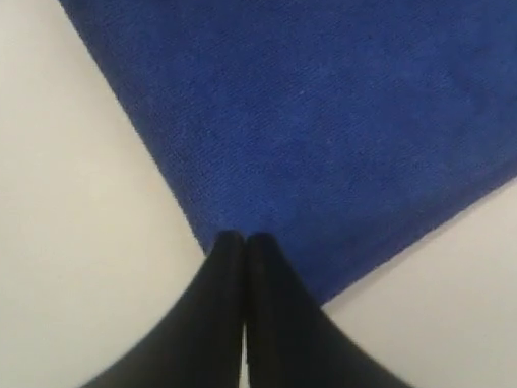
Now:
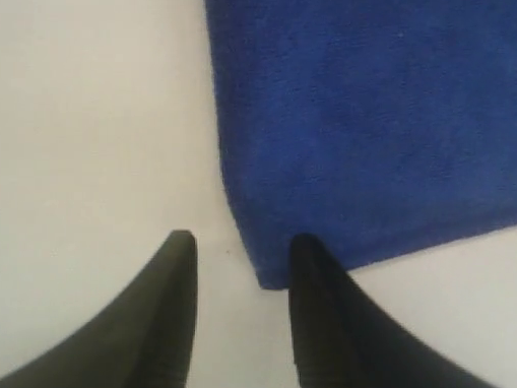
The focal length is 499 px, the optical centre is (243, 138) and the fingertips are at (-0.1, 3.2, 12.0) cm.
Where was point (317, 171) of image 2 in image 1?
[283, 222]
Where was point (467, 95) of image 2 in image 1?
[382, 113]
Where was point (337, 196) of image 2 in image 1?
[308, 236]
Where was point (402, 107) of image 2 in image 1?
[331, 145]
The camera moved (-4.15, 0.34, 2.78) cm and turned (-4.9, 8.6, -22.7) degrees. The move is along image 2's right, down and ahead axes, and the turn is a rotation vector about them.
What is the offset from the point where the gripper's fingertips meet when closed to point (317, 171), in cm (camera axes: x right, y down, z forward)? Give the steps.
Same point in image 1: (283, 222)
Lens distortion: small
Corrected for the turn = (283, 222) rotated by (4.9, -8.6, 22.7) degrees = (183, 174)
Parallax in x = 183 - 317 = -134 px
Pixels from centre = 183 - 243 = -60 px
Depth = (focal length * move right - pixels from centre * move ahead) / parallax = (499 * (-4.15) - (-60) * 2.78) / (-134) = (-2070.85 - (-166.8)) / (-134) = -1904.05 / (-134) = 14.2 cm
Right of the camera = (x - centre x) * depth / focal length = (317 - 243) * 14.2 / 499 = 2.1 cm
Down from the camera = (y - centre y) * depth / focal length = (171 - 138) * 14.2 / 499 = 0.9 cm
Offset = (right, down, depth) - fingertips = (2.1, 0.9, 14.2) - (-0.1, 3.2, 12.0) = (2.2, -2.3, 2.2) cm
Between the fingers? no
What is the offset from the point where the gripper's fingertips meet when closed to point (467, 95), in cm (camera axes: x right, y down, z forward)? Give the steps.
Same point in image 1: (382, 113)
Lens distortion: small
Corrected for the turn = (382, 113) rotated by (4.9, -8.6, 22.7) degrees = (313, 112)
Parallax in x = 313 - 467 = -154 px
Pixels from centre = 313 - 243 = 70 px
Depth = (focal length * move right - pixels from centre * move ahead) / parallax = (499 * (-4.15) - 70 * 2.78) / (-154) = (-2070.85 - 194.6) / (-154) = -2265.45 / (-154) = 14.7 cm
Right of the camera = (x - centre x) * depth / focal length = (467 - 243) * 14.7 / 499 = 6.6 cm
Down from the camera = (y - centre y) * depth / focal length = (95 - 138) * 14.7 / 499 = -1.3 cm
Offset = (right, down, depth) - fingertips = (6.6, -1.3, 14.7) - (-0.1, 3.2, 12.0) = (6.7, -4.5, 2.7) cm
Between the fingers? no
